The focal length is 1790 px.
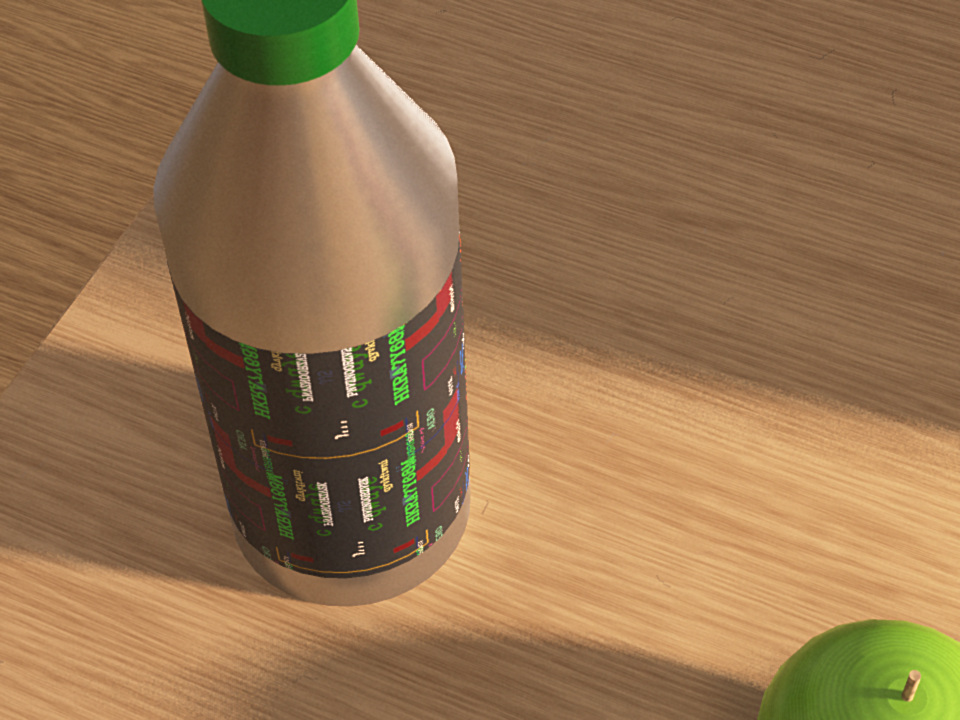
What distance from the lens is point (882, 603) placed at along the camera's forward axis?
473 millimetres

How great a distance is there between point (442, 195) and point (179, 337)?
0.560ft

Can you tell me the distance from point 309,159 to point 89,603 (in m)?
0.173

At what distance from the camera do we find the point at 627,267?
1.784 ft

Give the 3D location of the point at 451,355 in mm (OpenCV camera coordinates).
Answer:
(-7, -1, 421)

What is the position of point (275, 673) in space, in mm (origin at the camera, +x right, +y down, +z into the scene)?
(-53, 81, 464)

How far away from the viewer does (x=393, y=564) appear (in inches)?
18.24

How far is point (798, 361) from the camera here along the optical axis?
0.521m

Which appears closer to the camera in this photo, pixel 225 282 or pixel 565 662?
pixel 225 282

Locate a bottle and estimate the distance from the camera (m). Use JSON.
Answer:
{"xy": [321, 303], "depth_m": 0.373}

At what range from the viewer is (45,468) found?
504 millimetres

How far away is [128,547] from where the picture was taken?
487 millimetres

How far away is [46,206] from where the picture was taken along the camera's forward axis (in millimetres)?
1507

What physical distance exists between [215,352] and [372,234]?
0.172 feet

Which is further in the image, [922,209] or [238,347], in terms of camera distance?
[922,209]

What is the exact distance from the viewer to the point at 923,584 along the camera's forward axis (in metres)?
0.476

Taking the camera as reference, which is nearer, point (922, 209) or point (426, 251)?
point (426, 251)

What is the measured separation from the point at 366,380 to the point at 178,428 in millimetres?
129
